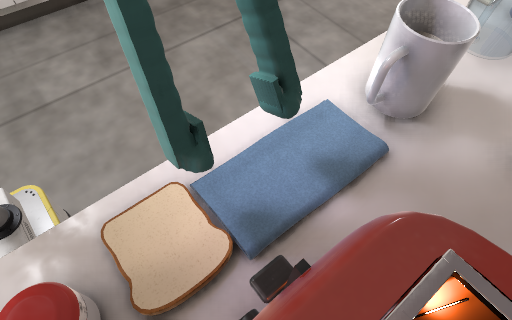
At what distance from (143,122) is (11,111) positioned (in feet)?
2.119

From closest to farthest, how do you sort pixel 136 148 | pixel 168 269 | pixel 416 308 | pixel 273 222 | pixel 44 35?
pixel 416 308, pixel 168 269, pixel 273 222, pixel 136 148, pixel 44 35

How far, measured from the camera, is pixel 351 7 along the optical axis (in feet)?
7.144

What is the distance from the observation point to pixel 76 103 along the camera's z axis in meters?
1.650

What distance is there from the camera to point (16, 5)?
1.839 metres

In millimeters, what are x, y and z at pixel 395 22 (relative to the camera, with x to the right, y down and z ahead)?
(158, -156, 376)

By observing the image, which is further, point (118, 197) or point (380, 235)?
point (118, 197)

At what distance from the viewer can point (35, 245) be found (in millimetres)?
344

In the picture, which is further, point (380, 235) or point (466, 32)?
point (466, 32)

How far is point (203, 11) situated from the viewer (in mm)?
2101

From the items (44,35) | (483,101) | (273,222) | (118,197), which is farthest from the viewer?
(44,35)

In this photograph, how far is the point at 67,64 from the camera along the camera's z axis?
70.83 inches

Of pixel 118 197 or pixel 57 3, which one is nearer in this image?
pixel 118 197

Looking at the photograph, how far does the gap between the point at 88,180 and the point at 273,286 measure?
4.526 ft

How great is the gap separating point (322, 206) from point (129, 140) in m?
1.342

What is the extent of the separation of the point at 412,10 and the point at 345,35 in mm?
1740

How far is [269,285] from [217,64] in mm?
1724

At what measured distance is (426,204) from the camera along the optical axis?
15.13 inches

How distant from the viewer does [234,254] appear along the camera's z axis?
0.345 metres

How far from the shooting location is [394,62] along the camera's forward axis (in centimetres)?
36.5

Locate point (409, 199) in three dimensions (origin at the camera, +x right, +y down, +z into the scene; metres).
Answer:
(0.179, 0.046, 0.387)

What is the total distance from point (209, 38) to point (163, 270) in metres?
1.841

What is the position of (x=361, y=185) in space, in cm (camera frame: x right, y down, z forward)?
(12.6, 3.0, 39.5)
